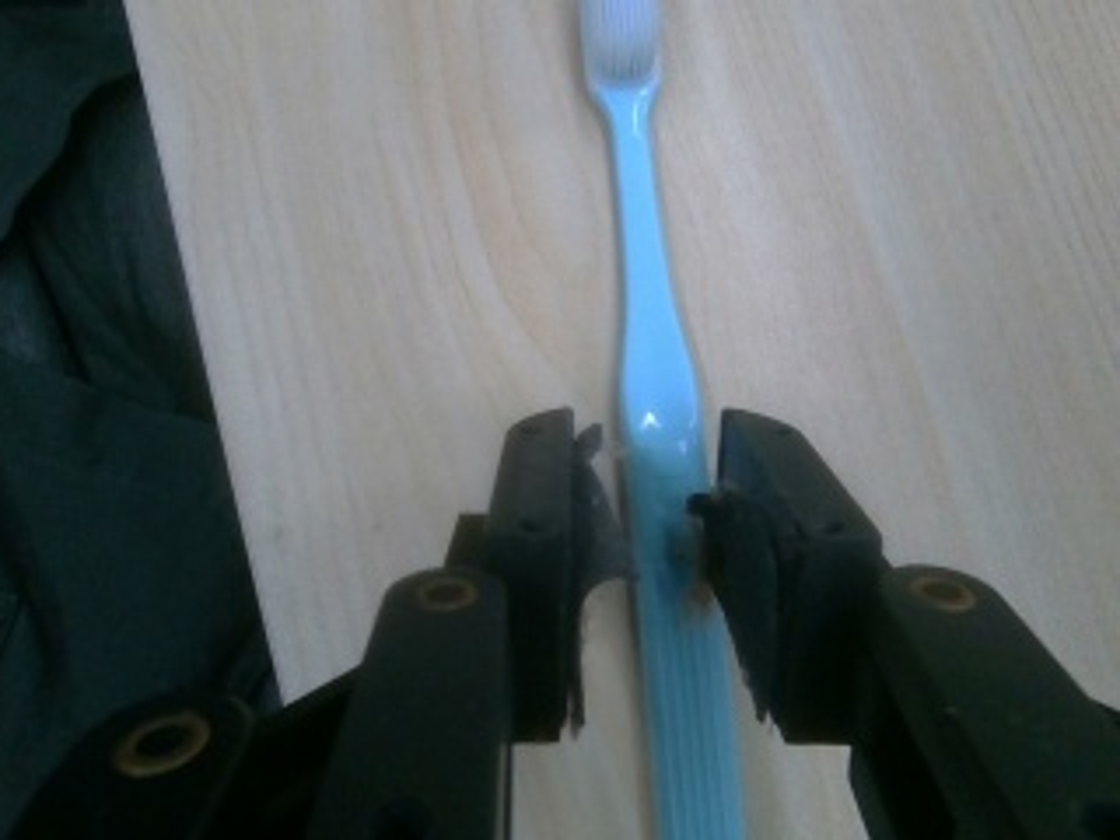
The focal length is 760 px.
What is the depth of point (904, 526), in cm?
12.0
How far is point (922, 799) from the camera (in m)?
0.060
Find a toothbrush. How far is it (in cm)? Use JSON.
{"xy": [684, 635], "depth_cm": 10.7}
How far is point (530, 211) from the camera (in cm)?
12.6
